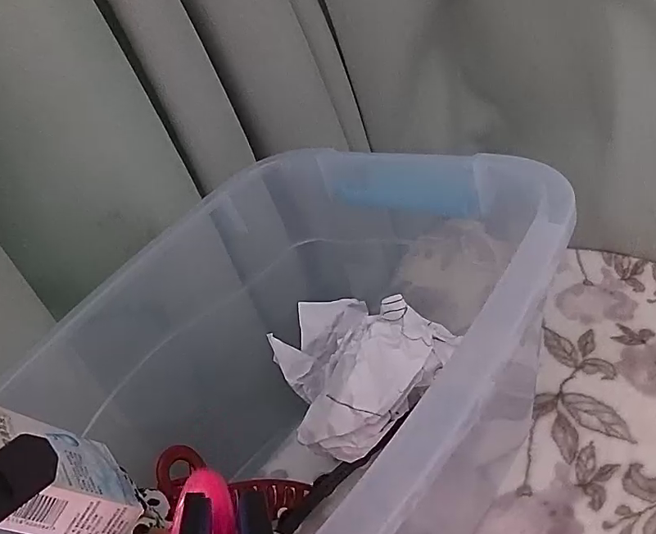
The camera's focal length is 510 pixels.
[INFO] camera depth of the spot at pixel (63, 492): 140 mm.
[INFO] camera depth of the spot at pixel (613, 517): 222 mm.
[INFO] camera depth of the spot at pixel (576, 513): 231 mm.
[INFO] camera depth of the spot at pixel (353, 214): 299 mm.
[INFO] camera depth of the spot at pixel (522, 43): 324 mm.
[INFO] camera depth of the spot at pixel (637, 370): 295 mm.
